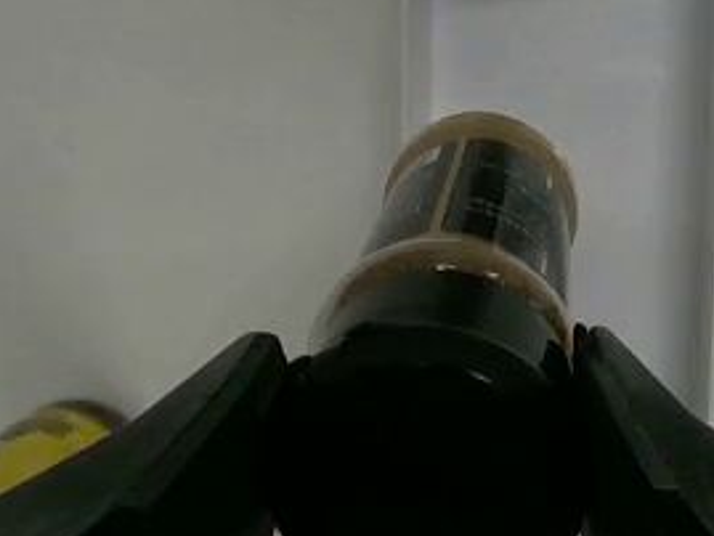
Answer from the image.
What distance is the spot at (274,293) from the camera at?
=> around 31.5 cm
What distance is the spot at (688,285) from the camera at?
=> around 28.5 cm
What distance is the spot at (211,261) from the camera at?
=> around 31.8 cm
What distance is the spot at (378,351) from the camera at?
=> around 12.4 cm
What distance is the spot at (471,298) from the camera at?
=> around 13.2 cm
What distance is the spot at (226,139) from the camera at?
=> around 31.1 cm
